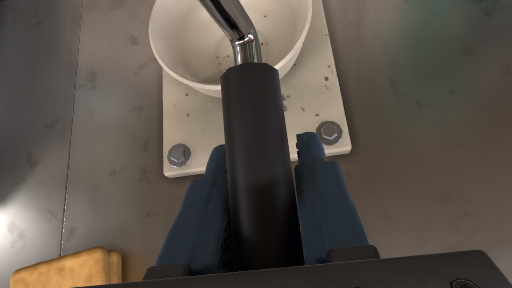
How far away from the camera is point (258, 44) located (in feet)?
0.41

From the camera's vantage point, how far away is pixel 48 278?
0.21 meters

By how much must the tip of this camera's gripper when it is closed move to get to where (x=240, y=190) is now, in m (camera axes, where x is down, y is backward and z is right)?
(0.006, 0.051, -0.011)

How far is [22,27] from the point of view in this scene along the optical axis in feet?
1.05

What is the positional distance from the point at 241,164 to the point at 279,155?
0.01 m

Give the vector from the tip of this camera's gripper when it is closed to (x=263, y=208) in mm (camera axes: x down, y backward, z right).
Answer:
(11, 55, -4)

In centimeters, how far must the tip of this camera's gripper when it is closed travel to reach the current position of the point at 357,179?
9.5

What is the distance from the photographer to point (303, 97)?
9.15 inches

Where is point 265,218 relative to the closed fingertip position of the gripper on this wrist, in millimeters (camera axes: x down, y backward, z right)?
(14, 56, -3)

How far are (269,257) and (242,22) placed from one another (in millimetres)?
84

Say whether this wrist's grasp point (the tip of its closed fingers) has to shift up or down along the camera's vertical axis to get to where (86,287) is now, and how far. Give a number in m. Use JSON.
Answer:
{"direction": "down", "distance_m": 0.023}

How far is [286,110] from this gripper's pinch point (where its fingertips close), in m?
0.09

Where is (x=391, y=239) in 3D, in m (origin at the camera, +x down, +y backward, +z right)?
(0.063, -0.206, 0.090)

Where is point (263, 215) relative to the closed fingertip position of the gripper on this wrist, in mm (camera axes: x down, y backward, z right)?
(13, 56, -4)

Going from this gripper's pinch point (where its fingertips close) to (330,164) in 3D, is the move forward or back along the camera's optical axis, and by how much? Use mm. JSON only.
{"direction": "back", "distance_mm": 39}

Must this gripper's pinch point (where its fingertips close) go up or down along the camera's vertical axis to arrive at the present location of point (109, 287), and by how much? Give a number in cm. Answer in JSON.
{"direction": "down", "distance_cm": 2.2}

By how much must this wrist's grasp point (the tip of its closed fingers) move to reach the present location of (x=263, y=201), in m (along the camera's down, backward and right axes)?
(0.009, 0.055, -0.004)

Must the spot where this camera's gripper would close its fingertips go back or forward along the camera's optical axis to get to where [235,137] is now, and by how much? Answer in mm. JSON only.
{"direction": "back", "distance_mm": 45}

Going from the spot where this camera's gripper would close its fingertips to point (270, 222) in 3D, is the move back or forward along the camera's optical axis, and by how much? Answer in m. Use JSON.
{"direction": "back", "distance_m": 0.056}
